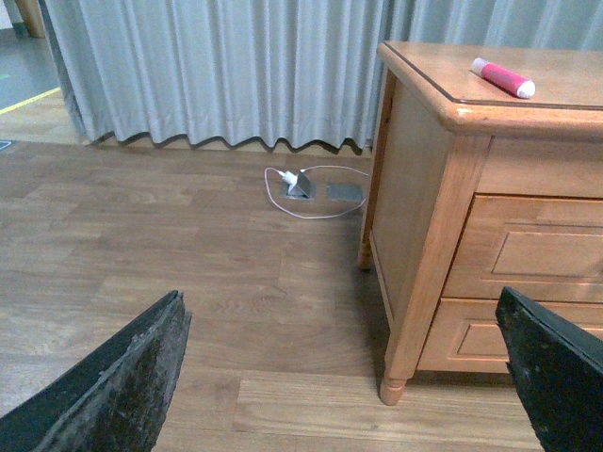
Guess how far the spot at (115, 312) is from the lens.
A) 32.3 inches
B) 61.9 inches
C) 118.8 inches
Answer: A
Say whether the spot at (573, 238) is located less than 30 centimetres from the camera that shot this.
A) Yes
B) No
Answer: B
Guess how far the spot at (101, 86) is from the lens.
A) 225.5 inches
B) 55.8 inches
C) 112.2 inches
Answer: B
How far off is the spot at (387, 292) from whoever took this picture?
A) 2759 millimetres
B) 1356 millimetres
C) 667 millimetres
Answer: C
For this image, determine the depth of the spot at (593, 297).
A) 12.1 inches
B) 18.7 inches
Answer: B
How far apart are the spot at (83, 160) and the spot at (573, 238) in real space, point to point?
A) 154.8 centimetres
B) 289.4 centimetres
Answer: A
